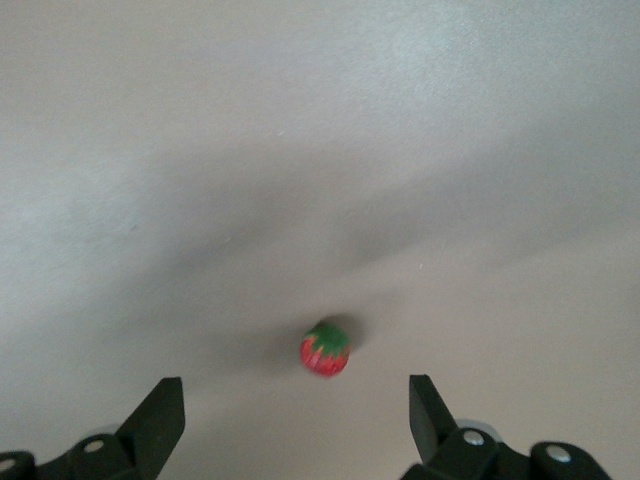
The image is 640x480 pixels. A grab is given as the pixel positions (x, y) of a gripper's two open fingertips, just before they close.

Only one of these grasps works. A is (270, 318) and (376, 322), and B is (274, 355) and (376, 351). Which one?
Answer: B

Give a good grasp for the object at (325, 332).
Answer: [[311, 379], [320, 303]]

